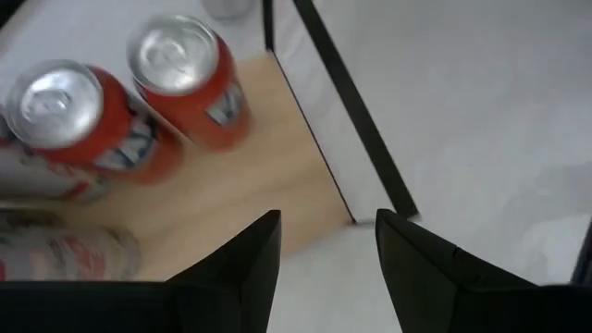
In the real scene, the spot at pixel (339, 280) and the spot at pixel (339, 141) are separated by 0.152 m, point to point.
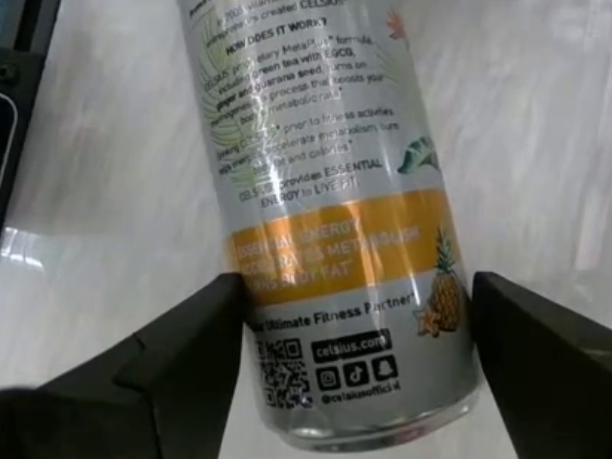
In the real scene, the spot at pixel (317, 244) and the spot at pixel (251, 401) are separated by 0.093 m, point to point.
